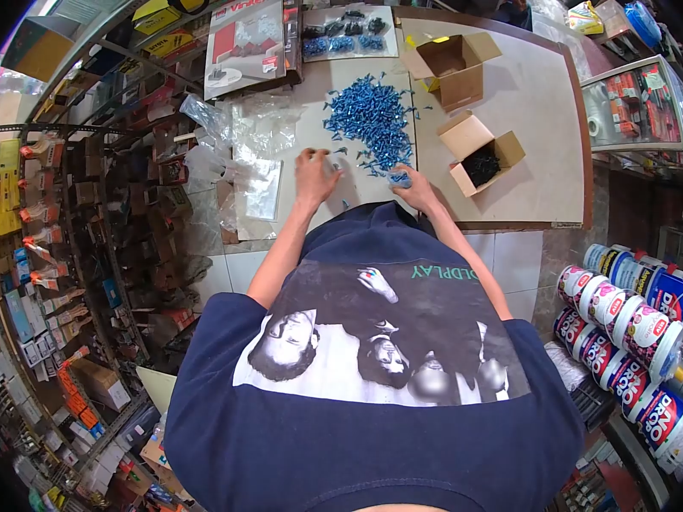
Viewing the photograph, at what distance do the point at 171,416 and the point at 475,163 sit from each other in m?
0.687

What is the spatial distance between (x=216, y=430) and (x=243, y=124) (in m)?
0.652

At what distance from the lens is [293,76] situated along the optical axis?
51.0 cm

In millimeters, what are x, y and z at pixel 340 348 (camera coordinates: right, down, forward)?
(-1, 76, 205)

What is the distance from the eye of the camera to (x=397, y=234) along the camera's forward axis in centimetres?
33.9

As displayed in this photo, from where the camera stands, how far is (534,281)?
1387 mm

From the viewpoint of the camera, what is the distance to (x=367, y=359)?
19.8 centimetres

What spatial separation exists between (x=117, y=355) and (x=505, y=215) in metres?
2.272

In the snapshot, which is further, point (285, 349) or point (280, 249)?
point (280, 249)

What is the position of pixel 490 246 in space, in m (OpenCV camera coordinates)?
(0.876, -0.054, 1.365)

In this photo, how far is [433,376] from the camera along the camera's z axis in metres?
0.186

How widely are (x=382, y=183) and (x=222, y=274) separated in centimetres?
129.2

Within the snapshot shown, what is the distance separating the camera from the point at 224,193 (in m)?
0.623

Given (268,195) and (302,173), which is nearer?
(302,173)

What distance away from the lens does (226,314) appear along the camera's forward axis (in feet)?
0.994

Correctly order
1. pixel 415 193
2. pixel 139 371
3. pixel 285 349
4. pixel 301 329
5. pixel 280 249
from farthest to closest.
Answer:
pixel 139 371 > pixel 415 193 > pixel 280 249 > pixel 301 329 > pixel 285 349

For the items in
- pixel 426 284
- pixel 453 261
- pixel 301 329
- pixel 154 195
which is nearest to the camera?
pixel 301 329

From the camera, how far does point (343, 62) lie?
0.538m

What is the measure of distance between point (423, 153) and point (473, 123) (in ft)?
0.491

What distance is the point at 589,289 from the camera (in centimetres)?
106.3

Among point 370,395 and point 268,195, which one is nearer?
point 370,395

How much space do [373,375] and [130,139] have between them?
183.2 centimetres

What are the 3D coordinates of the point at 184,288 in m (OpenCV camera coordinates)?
(-1.088, 0.222, 1.573)
